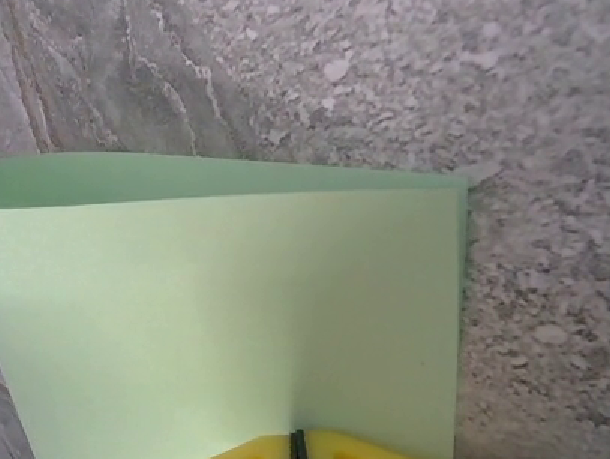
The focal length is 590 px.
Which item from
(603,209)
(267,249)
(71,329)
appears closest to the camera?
(603,209)

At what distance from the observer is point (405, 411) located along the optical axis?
3.20 inches

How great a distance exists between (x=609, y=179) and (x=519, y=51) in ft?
0.06

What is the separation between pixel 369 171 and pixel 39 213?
59 millimetres

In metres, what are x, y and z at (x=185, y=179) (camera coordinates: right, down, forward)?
(-0.019, -0.008, 0.094)

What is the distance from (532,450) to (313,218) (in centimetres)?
4.1

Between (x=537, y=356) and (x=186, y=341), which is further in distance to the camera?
(x=186, y=341)

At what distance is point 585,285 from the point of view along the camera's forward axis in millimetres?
65

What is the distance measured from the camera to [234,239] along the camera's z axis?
8.9 cm

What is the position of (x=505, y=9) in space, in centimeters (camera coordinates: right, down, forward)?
(2.2, -2.4, 6.4)

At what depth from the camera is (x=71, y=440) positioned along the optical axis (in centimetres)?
12.5

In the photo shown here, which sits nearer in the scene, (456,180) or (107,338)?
(456,180)

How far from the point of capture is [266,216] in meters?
0.09

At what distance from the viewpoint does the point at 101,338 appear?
107 millimetres

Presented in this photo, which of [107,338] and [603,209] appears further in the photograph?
[107,338]

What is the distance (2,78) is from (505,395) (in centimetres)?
11.9

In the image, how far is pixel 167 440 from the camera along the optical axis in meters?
0.11

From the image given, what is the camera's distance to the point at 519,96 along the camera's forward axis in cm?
6.5

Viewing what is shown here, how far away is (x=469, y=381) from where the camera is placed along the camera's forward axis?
75 mm

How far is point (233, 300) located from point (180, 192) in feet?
0.06

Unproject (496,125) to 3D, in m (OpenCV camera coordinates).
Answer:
(0.022, -0.012, 0.067)

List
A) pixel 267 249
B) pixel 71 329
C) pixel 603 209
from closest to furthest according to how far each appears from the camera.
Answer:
pixel 603 209 < pixel 267 249 < pixel 71 329
